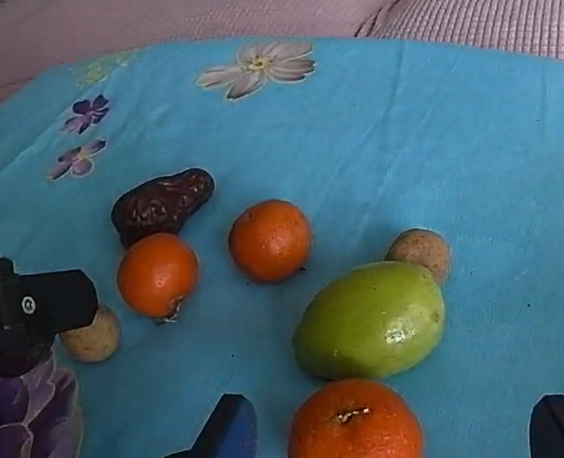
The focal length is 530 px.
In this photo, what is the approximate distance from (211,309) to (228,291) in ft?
0.04

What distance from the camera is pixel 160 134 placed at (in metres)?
0.33

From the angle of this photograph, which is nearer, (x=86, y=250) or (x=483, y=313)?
(x=483, y=313)

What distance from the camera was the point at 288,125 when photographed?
30.5cm

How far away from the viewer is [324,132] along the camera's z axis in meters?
0.29

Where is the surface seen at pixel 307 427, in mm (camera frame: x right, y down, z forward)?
(6, 55, 139)

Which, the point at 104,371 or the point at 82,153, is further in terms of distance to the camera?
the point at 82,153

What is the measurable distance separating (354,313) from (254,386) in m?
0.05

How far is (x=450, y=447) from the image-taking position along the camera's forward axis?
0.15m

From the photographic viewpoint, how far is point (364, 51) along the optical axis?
0.35 metres

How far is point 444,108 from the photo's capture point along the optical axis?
0.28 meters

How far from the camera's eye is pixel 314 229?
0.780ft

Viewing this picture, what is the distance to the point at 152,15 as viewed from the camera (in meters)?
0.58

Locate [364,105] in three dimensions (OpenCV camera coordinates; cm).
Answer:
(4.6, -7.3, 30.1)

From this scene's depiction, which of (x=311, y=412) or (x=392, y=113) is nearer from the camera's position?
(x=311, y=412)

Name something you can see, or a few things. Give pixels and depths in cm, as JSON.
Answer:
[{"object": "green fruit", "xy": [369, 321], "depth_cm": 16.2}, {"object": "orange", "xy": [354, 445], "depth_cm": 13.0}]

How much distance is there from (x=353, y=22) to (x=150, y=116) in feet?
0.81

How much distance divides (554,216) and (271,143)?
0.16m
